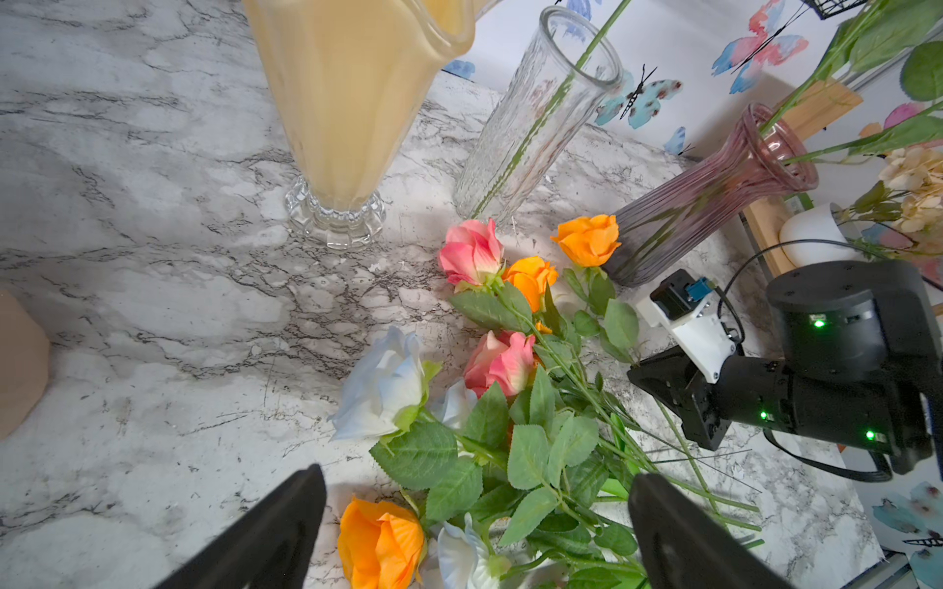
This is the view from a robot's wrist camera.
If this photo were mirrored side-to-side, on which side of centre would the purple vase be: right or left?

left

With two side-by-side cameras at this spot, which would have the smaller pixel offset between views: the pale blue-white rose @ 381,389 or the purple vase?

the purple vase

If the right side of the image is trimmed away right up to the gripper, is the purple vase removed?

yes

If the gripper's shell got scuffed by the orange rose @ 381,543, which side, right or left in the camera's view, would the scuff most likely be on?

left

In a nearest-first ordering of the purple vase and the pale blue-white rose @ 381,389 by distance from the camera, would placing the pale blue-white rose @ 381,389 first be correct or wrong?

correct

From the camera's view, if a tape measure were pulled out from the pale blue-white rose @ 381,389 to reach the gripper, which way would it extend, right or left?

right

